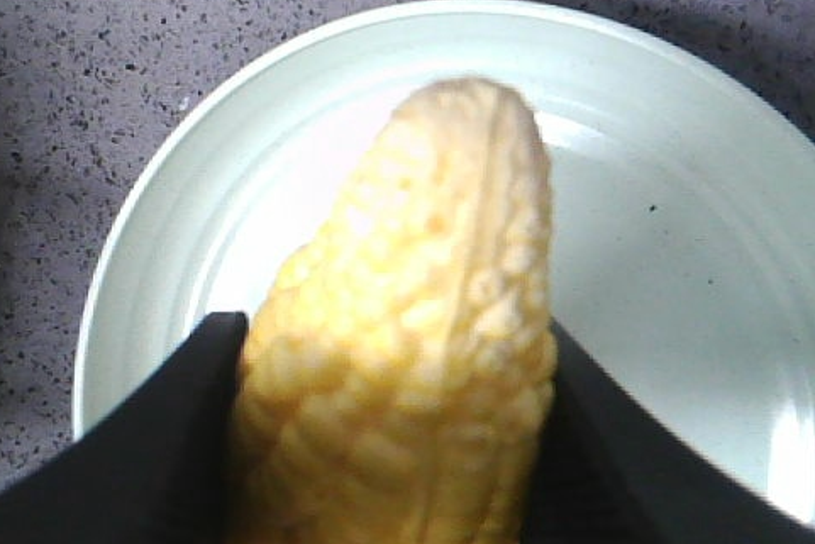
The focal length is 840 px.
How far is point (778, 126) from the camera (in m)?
0.169
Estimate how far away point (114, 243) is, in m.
0.216
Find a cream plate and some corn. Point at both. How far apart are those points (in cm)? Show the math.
Cream plate: at (727, 275), depth ≈ 18.2 cm
Corn: at (400, 360), depth ≈ 9.1 cm
Difference in the image plane ≈ 7.2 cm
Depth difference = 18.2 - 9.1 = 9.1 cm
Total distance = √(difference in the image plane² + depth difference²) = √(7.2² + 9.1²) = 11.6 cm
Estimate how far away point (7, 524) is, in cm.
6.8
